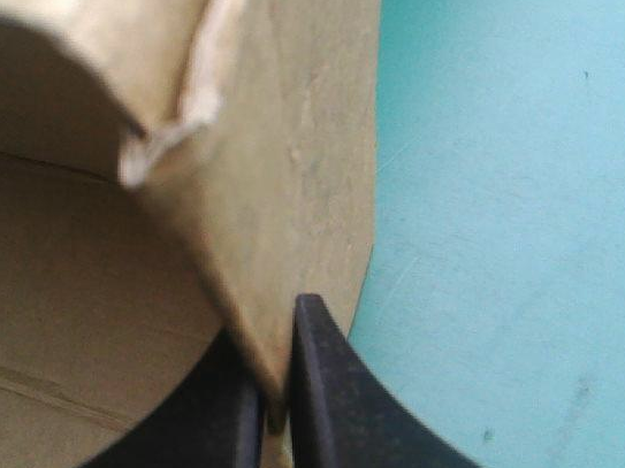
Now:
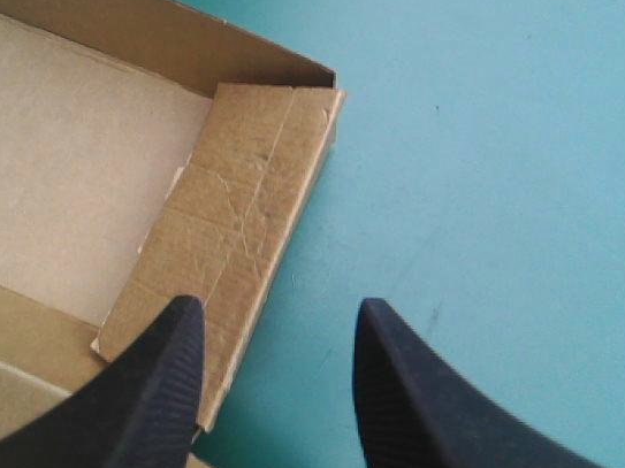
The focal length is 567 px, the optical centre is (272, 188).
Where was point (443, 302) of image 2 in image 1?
[599, 369]
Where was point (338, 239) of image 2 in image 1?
[416, 240]
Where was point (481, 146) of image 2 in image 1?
out of view
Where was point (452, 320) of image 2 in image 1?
[616, 403]
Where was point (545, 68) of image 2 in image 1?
out of view
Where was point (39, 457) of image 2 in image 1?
on the gripper
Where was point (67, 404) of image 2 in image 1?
on the gripper
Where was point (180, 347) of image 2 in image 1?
on the gripper
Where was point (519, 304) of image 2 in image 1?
out of view
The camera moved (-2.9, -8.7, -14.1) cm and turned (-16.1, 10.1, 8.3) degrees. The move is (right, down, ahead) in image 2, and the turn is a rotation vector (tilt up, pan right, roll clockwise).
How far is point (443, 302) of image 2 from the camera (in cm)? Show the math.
Same point in image 1: (599, 369)
Lens distortion: small
With the camera's turn undone = (599, 369) rotated by (16.1, -10.1, -8.3) degrees = (477, 160)
Shift in y = 160 − 302 = -142 px
Pixels from centre = 160 − 188 = -28 px
Depth = (focal length × move down − pixels from centre × move ahead) / shift = (567 × (-8.7) − (-28) × (-14.1)) / (-142) = (-4932.9 − 394.8) / (-142) = -5327.7 / (-142) = 37.5 cm
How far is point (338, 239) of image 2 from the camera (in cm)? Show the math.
Same point in image 1: (416, 240)
Lens distortion: small
With the camera's turn undone = (416, 240) rotated by (16.1, -10.1, -8.3) degrees = (309, 66)
Shift in y = 66 − 239 = -173 px
Pixels from centre = 66 − 188 = -122 px
Depth = (focal length × move down − pixels from centre × move ahead) / shift = (567 × (-8.7) − (-122) × (-14.1)) / (-173) = (-4932.9 − 1720.2) / (-173) = -6653.1 / (-173) = 38.5 cm
